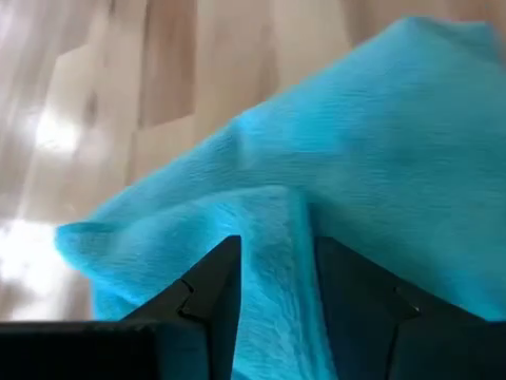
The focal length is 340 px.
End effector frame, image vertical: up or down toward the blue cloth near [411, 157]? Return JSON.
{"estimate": "up"}
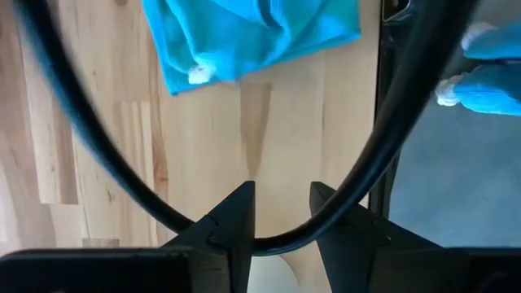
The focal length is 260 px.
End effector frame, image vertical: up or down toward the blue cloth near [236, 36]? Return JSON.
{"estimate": "up"}
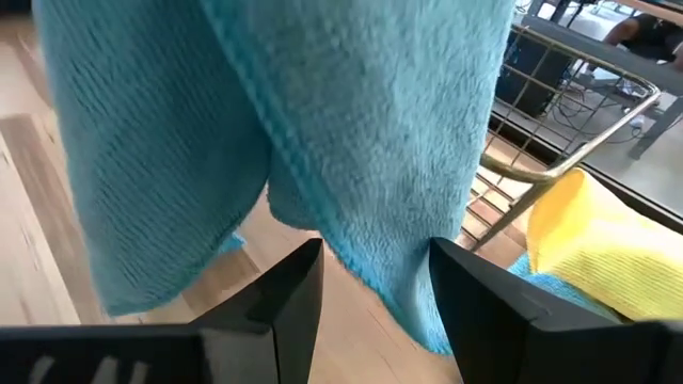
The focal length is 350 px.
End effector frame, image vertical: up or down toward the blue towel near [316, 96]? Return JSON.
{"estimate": "up"}
